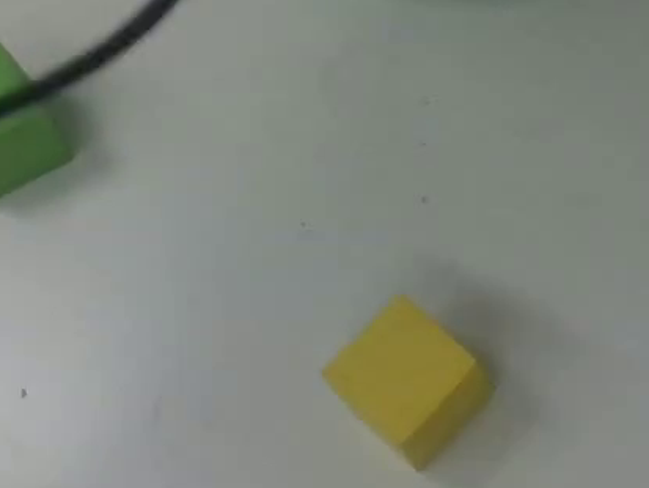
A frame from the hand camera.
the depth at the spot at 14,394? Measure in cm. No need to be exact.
50 cm
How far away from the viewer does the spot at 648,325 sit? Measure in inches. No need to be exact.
18 in
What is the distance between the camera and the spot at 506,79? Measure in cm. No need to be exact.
50 cm
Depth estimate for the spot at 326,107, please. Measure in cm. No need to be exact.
52 cm
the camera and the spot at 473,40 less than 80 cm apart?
yes
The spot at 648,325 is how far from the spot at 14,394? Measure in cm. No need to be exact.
21 cm
